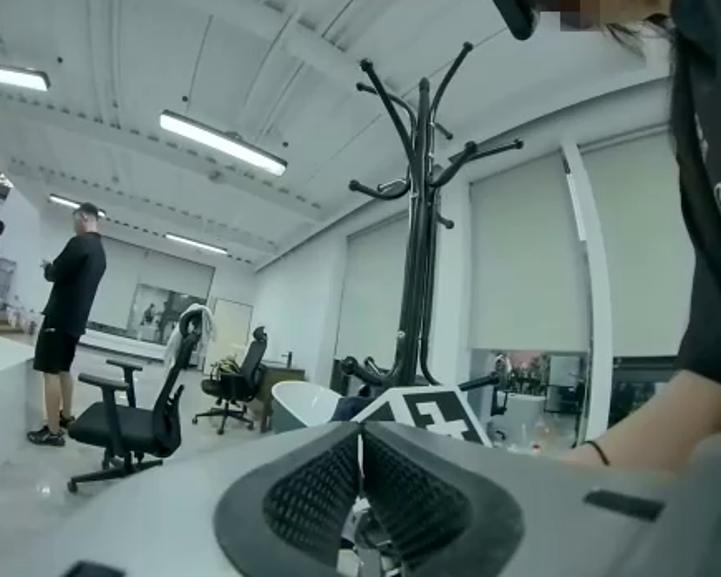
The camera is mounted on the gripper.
- the point at 282,103 distance from lens (m): 1.8
- depth at the point at 330,106 (m): 1.8
- the coat stand vs the point at 484,179 closest: coat stand
